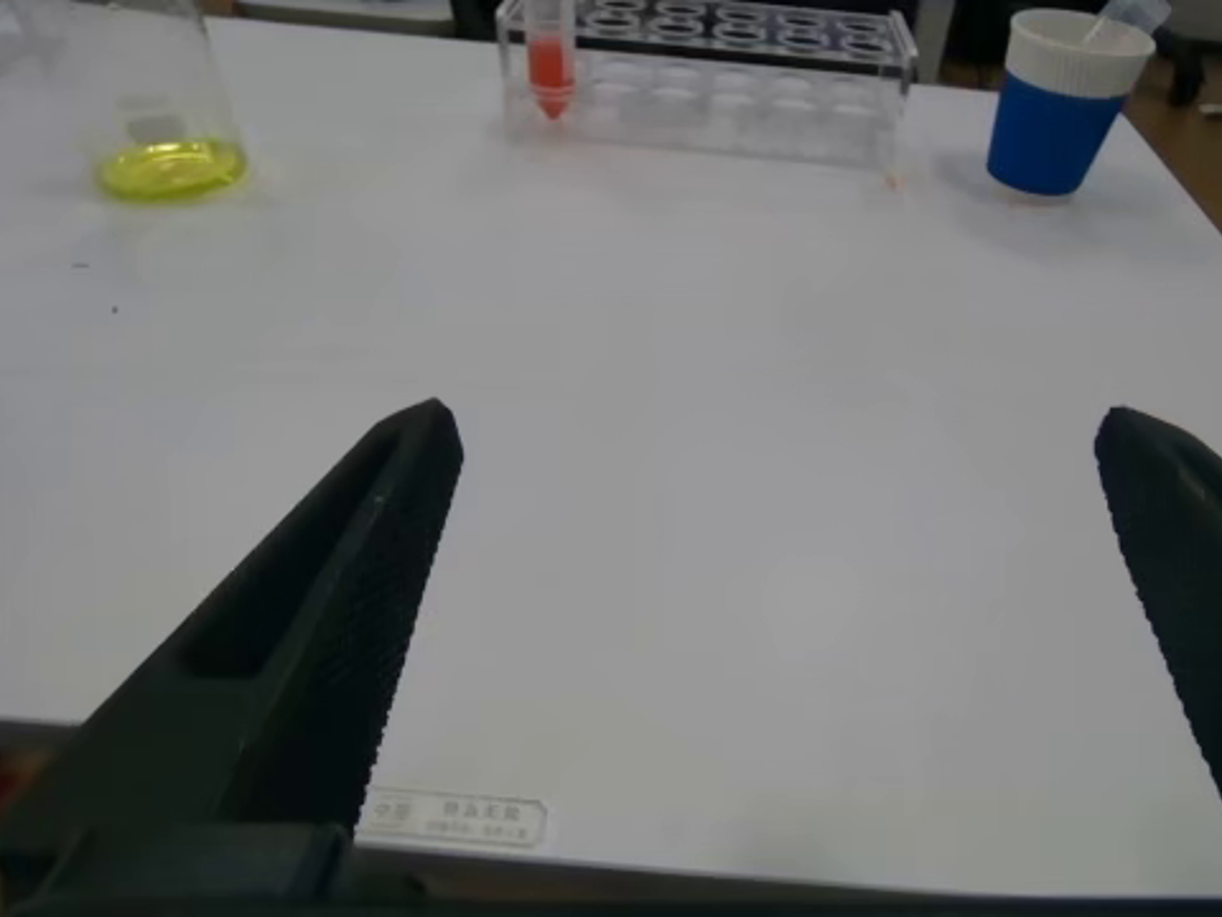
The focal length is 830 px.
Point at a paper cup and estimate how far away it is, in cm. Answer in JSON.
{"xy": [1070, 80], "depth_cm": 44.4}
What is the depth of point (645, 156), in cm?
50.3
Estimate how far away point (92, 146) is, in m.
0.41
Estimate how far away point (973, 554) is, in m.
0.30
